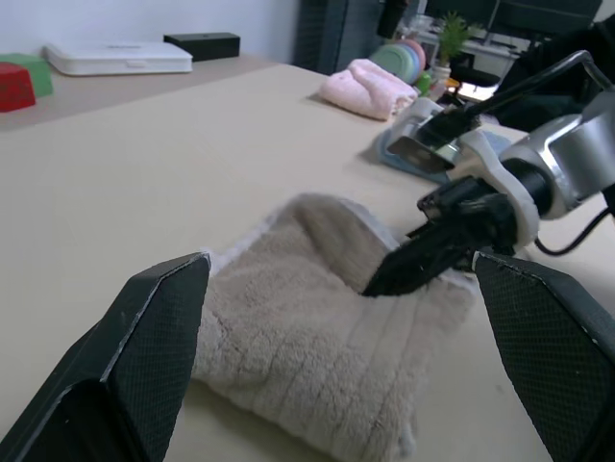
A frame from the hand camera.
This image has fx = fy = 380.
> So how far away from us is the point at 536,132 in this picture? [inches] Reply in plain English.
The range from the camera to the point at 536,132 is 10 inches.
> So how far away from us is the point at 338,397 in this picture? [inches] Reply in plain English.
The range from the camera to the point at 338,397 is 6 inches.
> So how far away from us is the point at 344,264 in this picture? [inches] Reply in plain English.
The range from the camera to the point at 344,264 is 9 inches.
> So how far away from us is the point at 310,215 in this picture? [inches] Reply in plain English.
The range from the camera to the point at 310,215 is 10 inches.
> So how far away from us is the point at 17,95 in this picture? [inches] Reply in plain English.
The range from the camera to the point at 17,95 is 16 inches.
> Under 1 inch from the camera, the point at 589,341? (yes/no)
no
